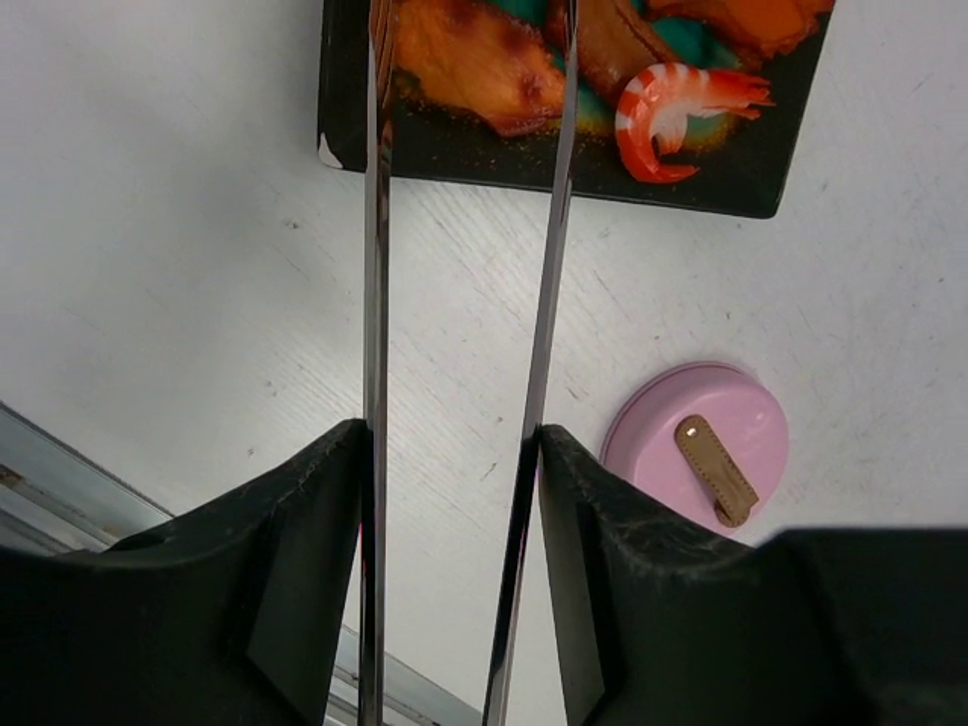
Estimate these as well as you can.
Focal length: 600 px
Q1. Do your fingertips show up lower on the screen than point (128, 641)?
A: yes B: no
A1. B: no

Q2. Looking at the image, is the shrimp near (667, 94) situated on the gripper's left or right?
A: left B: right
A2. B: right

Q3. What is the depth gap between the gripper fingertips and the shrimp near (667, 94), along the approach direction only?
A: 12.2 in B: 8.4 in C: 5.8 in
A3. C: 5.8 in

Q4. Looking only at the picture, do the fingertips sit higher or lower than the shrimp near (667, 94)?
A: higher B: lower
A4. B: lower

